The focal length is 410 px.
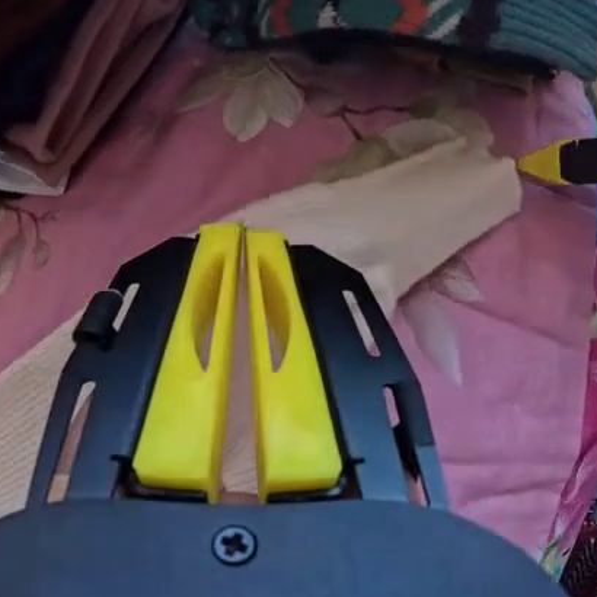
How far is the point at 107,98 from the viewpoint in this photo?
0.791 ft

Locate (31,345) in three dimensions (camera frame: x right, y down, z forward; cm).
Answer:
(-17.0, 3.7, 23.0)

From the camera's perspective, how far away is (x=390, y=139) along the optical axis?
0.256 meters

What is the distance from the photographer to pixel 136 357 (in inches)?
3.07

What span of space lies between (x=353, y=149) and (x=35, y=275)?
0.231 m

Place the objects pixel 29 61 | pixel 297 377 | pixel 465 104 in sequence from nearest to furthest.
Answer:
pixel 297 377
pixel 29 61
pixel 465 104

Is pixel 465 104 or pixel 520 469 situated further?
pixel 465 104

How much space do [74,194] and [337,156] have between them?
185 millimetres

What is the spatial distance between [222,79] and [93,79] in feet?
0.315

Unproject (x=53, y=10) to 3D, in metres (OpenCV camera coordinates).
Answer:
(-0.150, -0.172, 0.179)

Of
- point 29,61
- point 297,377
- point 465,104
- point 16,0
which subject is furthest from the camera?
point 465,104

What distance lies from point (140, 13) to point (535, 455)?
376mm

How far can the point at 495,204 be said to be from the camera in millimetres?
241

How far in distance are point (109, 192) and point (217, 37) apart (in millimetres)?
153

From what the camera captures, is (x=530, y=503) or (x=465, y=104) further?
(x=465, y=104)

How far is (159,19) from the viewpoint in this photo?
9.26 inches

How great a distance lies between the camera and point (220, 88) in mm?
268

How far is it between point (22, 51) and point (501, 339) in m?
0.339

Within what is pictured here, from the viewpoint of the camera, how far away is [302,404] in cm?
7.6

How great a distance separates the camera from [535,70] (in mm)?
240

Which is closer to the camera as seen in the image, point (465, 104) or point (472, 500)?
point (472, 500)

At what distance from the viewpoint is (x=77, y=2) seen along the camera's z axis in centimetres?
19.0

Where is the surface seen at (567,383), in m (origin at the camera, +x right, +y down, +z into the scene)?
(0.168, 0.059, 0.228)
